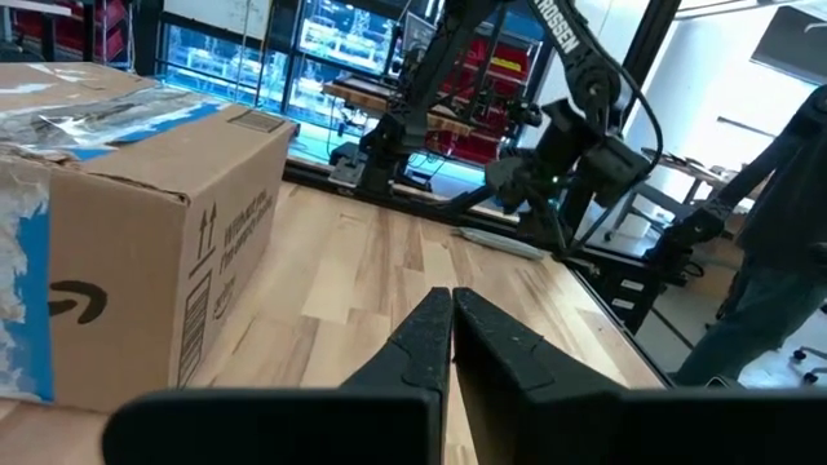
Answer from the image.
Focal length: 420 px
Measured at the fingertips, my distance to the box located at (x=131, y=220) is 19.2 cm.
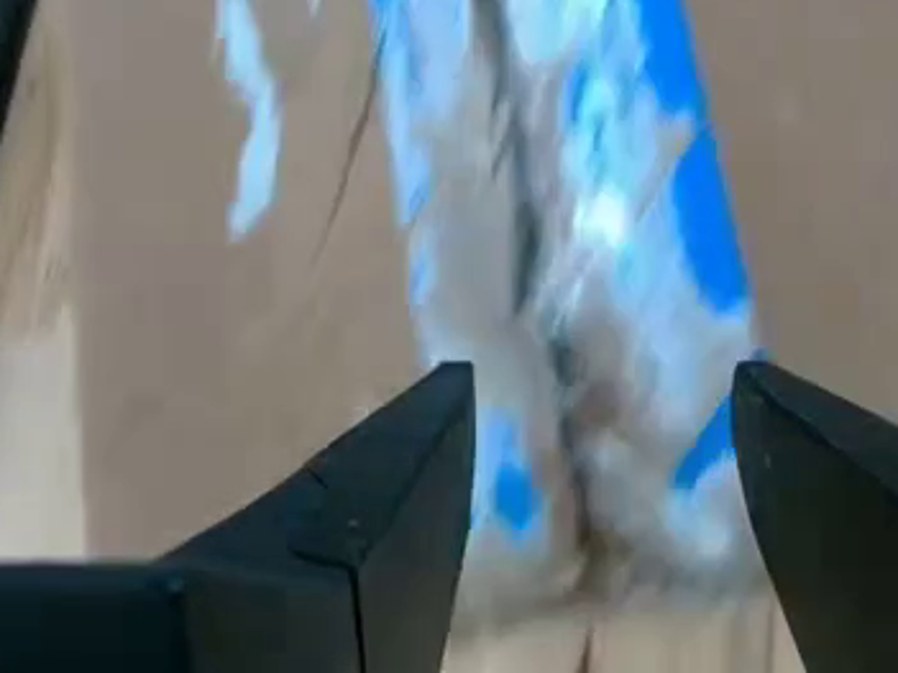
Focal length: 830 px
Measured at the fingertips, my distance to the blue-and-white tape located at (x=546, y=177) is 8.7 cm.
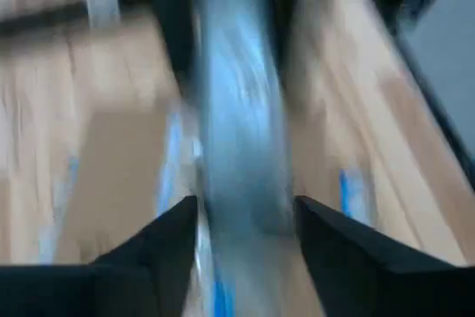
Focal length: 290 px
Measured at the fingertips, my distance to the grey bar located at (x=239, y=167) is 1.9 cm.
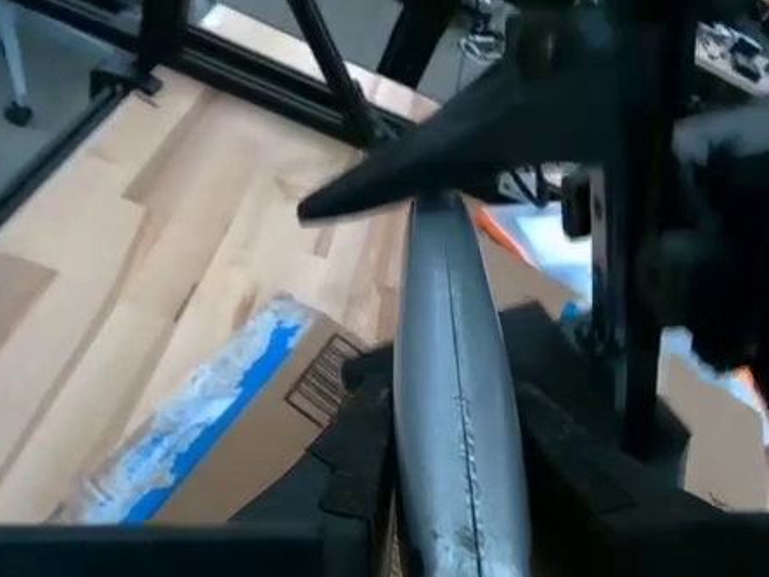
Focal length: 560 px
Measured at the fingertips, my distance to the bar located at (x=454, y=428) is 3.0 cm.
